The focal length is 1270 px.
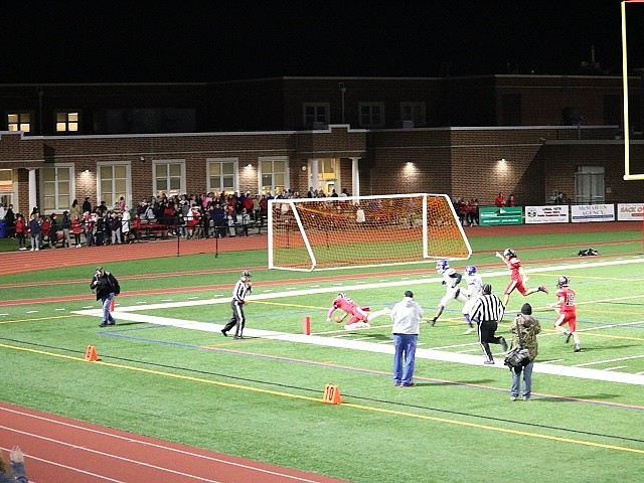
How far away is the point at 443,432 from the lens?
17.8 metres

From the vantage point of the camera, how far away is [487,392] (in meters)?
20.7

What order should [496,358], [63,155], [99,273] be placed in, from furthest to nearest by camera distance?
[63,155] > [99,273] > [496,358]

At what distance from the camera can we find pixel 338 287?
124 ft

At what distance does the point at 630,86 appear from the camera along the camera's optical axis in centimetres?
7951

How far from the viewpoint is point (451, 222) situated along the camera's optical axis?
181 ft

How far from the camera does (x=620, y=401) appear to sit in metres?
19.8

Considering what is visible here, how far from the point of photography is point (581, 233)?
5774 cm

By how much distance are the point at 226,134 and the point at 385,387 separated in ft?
143

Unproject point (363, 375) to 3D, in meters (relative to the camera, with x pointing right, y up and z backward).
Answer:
(0.74, -2.39, -22.65)

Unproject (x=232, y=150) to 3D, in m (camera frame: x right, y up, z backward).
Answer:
(-4.50, 4.60, -64.41)

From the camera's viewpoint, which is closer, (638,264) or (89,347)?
(89,347)

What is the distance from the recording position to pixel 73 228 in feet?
171

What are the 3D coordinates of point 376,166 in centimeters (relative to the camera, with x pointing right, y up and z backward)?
(293, 401, -6821)

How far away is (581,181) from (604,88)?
9966mm

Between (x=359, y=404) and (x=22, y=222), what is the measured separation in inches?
1332

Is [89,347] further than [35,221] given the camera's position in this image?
No

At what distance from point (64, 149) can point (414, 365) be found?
1635 inches

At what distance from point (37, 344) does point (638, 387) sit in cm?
1286

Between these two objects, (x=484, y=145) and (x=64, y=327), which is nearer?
(x=64, y=327)

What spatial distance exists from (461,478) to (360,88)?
58.3 metres

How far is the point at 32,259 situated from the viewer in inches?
1886

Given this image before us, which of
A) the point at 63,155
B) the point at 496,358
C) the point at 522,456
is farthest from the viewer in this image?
the point at 63,155
